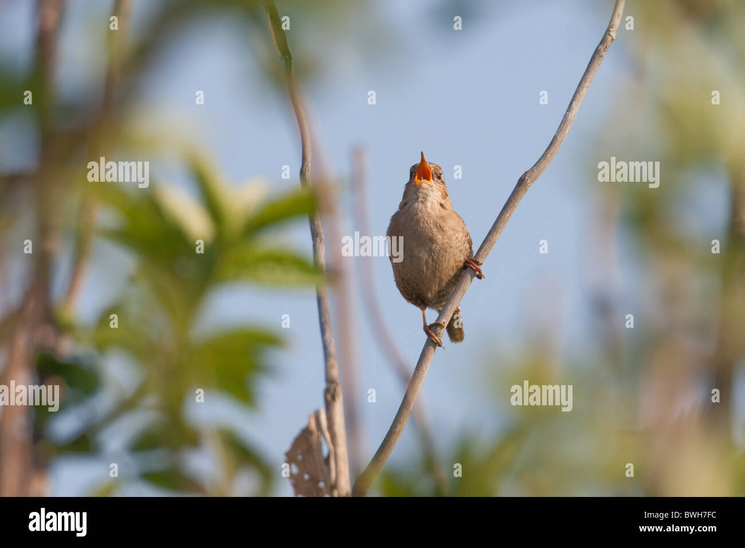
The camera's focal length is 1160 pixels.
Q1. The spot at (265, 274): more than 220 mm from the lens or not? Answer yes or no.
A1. Yes.

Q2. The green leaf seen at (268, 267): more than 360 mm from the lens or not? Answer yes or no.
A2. Yes.

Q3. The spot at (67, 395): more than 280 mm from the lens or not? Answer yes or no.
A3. Yes.

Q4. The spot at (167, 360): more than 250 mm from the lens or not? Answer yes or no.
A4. Yes.

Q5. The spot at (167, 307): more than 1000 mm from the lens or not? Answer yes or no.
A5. No.

